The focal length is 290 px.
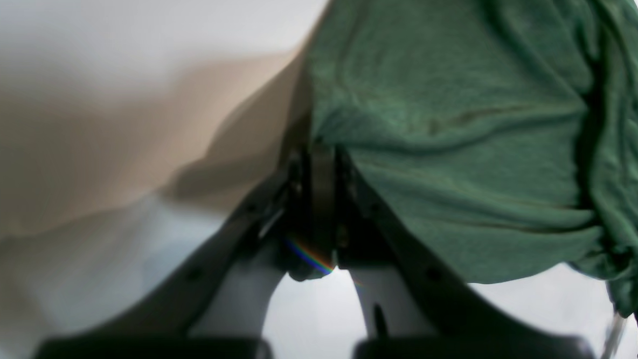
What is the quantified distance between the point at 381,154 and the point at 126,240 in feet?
0.437

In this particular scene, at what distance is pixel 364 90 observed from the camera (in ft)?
0.527

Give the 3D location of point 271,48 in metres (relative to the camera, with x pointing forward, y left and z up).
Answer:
(0.152, 0.025, 0.068)

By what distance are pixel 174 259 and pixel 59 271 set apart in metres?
0.044

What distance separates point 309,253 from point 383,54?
125 millimetres

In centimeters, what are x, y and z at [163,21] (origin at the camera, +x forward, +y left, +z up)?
(12.8, 6.9, 7.0)

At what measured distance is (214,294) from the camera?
0.058m

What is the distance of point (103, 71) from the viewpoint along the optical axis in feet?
0.395

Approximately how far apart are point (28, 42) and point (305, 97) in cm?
11.6

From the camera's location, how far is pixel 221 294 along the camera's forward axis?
0.196ft

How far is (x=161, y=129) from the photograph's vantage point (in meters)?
0.133

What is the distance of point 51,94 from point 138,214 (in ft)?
0.192

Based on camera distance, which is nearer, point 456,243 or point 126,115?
point 126,115

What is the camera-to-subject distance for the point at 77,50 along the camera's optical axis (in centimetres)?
11.5

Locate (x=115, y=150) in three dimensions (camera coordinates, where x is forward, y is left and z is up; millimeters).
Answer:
(126, 88, 13)

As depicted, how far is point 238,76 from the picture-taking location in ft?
0.479

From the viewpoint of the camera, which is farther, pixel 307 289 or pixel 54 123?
pixel 307 289

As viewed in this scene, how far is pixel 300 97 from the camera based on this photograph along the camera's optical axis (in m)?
0.161

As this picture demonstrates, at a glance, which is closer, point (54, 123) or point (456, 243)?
point (54, 123)

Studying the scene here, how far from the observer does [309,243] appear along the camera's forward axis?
0.335 feet
